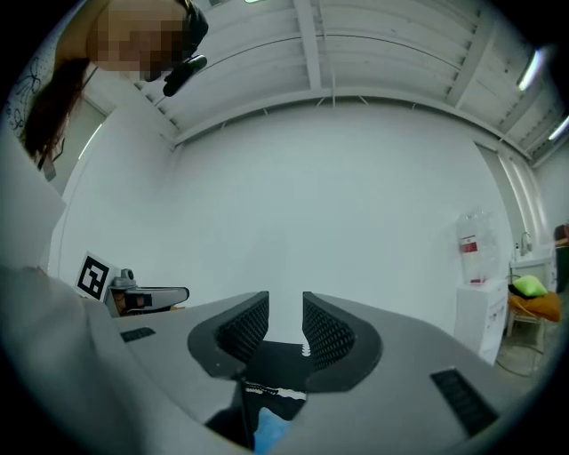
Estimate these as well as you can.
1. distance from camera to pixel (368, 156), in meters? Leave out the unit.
0.875
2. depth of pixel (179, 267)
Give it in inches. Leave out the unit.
38.3
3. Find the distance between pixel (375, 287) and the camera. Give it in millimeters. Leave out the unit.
646
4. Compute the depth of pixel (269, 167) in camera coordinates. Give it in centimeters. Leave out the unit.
103.2
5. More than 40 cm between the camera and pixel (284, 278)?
yep
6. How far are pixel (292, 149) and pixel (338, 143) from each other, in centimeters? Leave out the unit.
38.0
